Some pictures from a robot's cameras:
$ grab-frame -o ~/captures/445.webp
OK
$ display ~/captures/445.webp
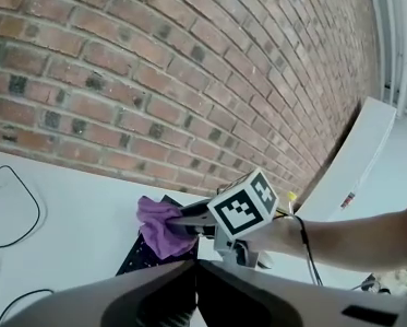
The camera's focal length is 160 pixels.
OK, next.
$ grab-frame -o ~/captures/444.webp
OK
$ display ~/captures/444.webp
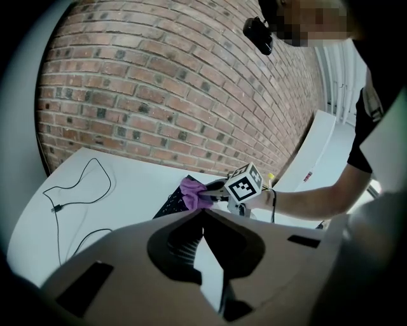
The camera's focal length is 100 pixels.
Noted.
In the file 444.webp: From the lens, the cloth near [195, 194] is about 12.1 inches away.
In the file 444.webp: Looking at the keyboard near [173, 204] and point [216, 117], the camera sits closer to the keyboard near [173, 204].
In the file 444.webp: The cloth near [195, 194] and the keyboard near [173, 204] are 3.1 inches apart.
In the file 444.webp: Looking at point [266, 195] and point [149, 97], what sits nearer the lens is point [266, 195].
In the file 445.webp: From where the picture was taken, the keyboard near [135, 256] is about 8.8 inches away.
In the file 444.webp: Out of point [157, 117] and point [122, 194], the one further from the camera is point [157, 117].
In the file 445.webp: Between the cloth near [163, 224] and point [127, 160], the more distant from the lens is point [127, 160].
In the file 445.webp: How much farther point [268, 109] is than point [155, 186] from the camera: 3.6 inches.
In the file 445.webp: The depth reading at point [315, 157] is 42.5 inches.
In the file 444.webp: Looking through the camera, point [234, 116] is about 18.2 inches away.
